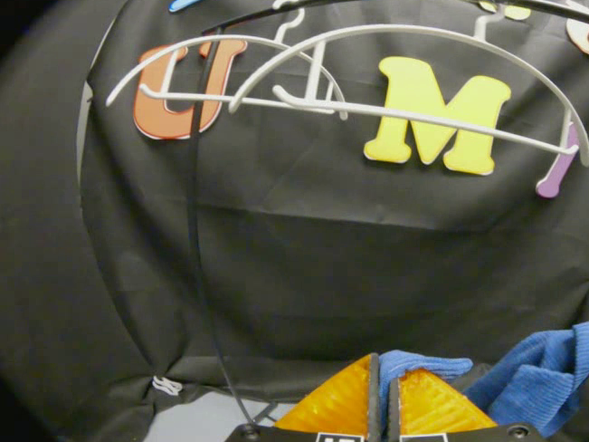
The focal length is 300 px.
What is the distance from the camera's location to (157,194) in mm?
689

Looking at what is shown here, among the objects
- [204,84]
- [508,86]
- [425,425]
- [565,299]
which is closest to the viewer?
[425,425]

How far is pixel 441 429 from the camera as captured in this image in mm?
64

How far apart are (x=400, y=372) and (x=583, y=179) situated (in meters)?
0.886

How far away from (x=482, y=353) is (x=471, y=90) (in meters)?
1.071

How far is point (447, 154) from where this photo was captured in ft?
1.896

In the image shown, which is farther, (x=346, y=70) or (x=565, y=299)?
(x=565, y=299)

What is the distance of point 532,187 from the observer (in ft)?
1.908

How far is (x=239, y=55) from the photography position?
556 millimetres

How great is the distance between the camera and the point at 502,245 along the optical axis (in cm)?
65.1

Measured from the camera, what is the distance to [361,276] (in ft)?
2.386

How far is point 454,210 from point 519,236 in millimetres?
251

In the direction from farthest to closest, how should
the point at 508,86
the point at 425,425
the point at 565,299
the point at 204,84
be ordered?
the point at 565,299, the point at 508,86, the point at 204,84, the point at 425,425

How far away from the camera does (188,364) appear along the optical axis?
0.962 meters

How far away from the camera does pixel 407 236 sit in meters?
0.670

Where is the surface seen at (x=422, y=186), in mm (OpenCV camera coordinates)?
(294, -95, 617)

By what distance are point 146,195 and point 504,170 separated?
92.4 cm

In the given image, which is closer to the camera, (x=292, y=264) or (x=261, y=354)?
(x=292, y=264)

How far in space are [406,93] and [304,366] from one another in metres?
0.997

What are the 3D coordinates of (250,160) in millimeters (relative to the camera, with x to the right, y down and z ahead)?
(-106, -151, 641)

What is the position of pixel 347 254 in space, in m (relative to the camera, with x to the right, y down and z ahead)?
(0.131, 0.096, 0.703)

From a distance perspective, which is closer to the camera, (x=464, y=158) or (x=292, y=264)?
(x=464, y=158)

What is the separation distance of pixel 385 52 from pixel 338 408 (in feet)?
2.234
